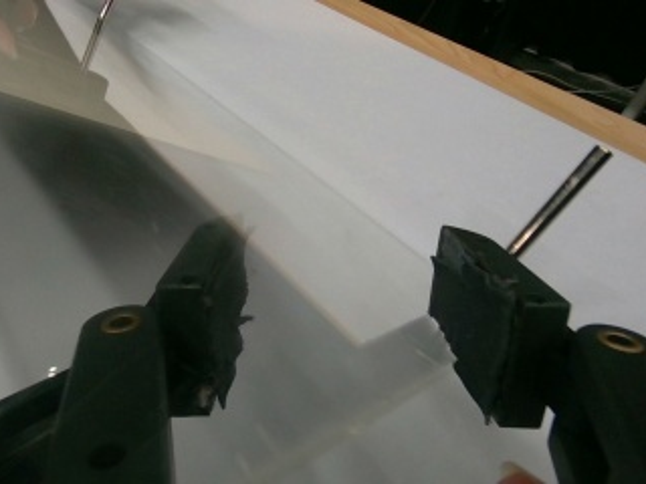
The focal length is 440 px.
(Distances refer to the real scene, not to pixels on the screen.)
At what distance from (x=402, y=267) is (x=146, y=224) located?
0.359ft

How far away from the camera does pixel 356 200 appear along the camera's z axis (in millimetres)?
210

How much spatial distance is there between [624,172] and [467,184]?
9.8cm

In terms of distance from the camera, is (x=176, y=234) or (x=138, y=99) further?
(x=138, y=99)

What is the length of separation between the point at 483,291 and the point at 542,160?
0.20 metres

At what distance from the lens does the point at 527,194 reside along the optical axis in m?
0.23

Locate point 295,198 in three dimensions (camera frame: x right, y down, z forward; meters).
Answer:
(-0.013, -0.020, 0.206)

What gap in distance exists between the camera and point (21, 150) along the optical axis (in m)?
0.20

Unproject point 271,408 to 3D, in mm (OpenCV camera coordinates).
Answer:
(-16, 52, 136)

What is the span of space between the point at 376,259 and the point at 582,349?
119 mm

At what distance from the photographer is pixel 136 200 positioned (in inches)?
7.53

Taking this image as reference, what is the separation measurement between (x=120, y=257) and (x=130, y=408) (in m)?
0.13

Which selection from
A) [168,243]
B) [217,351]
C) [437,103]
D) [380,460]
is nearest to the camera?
[217,351]

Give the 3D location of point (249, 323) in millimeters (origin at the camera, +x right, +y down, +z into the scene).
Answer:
(-27, 29, 156)

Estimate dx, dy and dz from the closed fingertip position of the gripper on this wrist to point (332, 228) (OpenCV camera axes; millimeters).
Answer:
(3, -12, 82)

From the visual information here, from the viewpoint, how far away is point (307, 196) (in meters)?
0.21

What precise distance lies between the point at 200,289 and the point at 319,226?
12.6 centimetres

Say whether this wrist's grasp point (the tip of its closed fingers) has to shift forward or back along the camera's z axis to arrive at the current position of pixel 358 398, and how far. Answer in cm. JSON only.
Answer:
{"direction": "forward", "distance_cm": 3.0}

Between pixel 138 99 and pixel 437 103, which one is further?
pixel 437 103

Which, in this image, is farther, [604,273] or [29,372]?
[604,273]

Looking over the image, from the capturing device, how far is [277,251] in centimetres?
18.1

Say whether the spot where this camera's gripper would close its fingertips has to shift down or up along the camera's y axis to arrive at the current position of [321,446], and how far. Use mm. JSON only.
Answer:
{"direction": "down", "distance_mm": 55}

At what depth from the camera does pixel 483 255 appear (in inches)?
3.57

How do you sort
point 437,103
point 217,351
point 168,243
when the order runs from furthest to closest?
1. point 437,103
2. point 168,243
3. point 217,351

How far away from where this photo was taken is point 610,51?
1.78 meters

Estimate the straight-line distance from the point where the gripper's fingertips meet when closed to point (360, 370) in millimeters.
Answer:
54

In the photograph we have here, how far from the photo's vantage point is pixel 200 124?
9.42 inches
